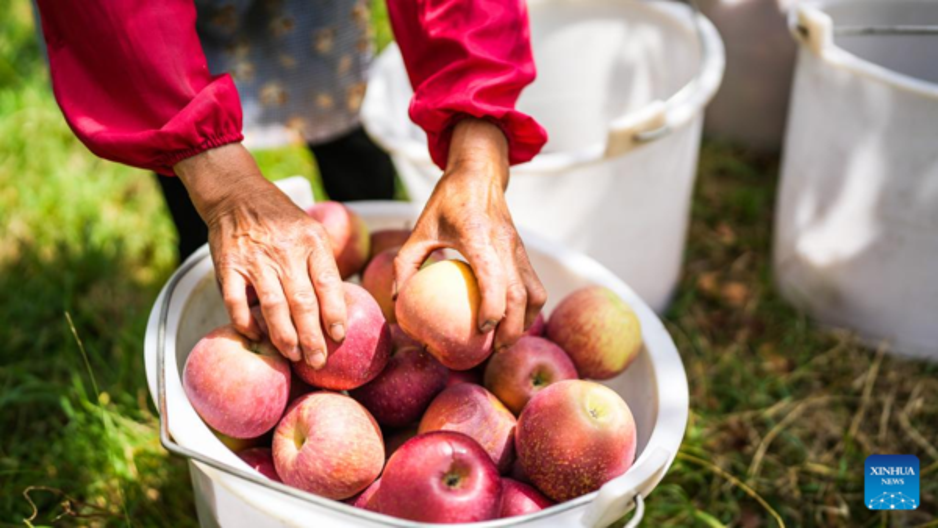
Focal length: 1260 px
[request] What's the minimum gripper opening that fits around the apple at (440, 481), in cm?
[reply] 7.5
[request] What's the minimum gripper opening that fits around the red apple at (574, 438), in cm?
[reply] 7.9
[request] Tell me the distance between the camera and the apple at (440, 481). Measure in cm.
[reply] 78.5
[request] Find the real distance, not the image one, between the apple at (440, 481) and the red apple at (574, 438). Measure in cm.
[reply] 9.3
